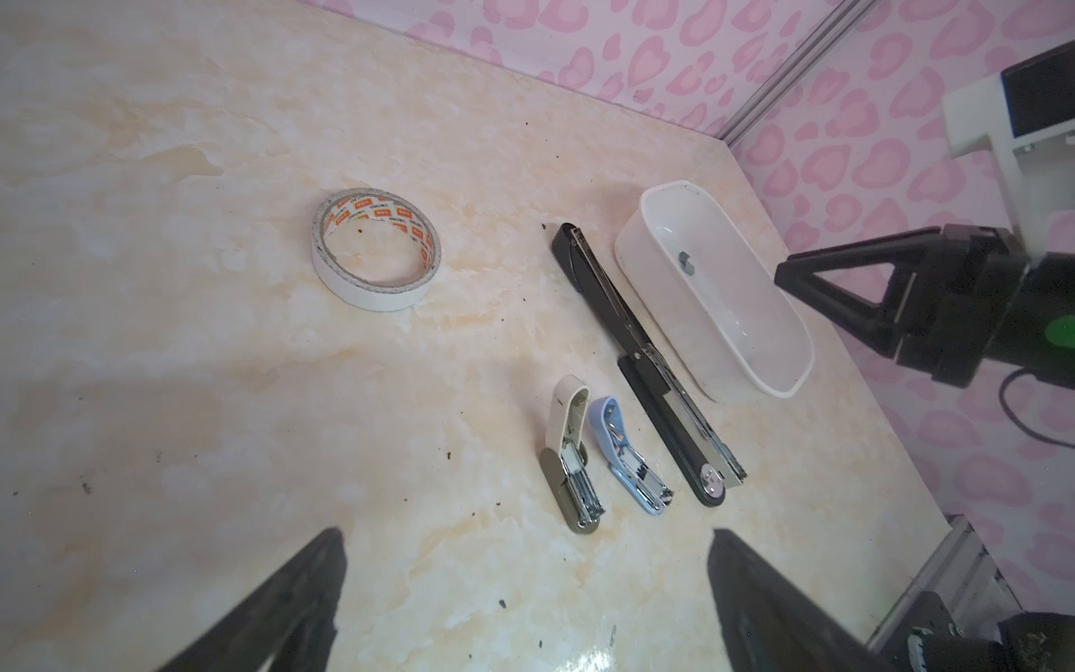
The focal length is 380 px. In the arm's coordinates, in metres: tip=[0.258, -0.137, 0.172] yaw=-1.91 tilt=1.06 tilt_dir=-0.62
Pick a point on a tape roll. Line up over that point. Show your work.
Tape roll: pixel (356, 204)
Where the gripper would land: (395, 566)
Offset right in the image ≈ -0.069 m
Offset up in the image ≈ 0.228 m
Image right, in the arm's axes = (cos(yaw), sin(yaw)) = (cos(-1.91), sin(-1.91)) = (-0.333, -0.943)
Image up, in the arm's axes = (-sin(yaw), cos(yaw)) = (0.943, -0.333)
Move = offset right · image right + offset up · image up = -0.069 · (-0.333, -0.943) + 0.228 · (0.943, -0.333) = (0.238, -0.011) m
New position = tip + move = (0.258, -0.137) + (0.238, -0.011) = (0.496, -0.148) m
Distance to move = √(0.238² + (-0.011)²) = 0.238 m
Lined up before the move (within 0.02 m)? 0.238 ≥ 0.02, so no
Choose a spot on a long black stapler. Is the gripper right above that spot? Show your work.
Long black stapler: pixel (707, 463)
Where the gripper would land: (395, 566)
Offset right in the image ≈ 0.274 m
Offset up in the image ≈ 0.078 m
Image right, in the arm's axes = (cos(yaw), sin(yaw)) = (cos(-1.91), sin(-1.91)) = (-0.333, -0.943)
Image up, in the arm's axes = (-sin(yaw), cos(yaw)) = (0.943, -0.333)
Move = offset right · image right + offset up · image up = 0.274 · (-0.333, -0.943) + 0.078 · (0.943, -0.333) = (-0.018, -0.284) m
New position = tip + move = (0.258, -0.137) + (-0.018, -0.284) = (0.240, -0.421) m
Distance to move = √((-0.018)² + (-0.284)²) = 0.285 m
Lined up (within 0.02 m)? 0.285 ≥ 0.02, so no
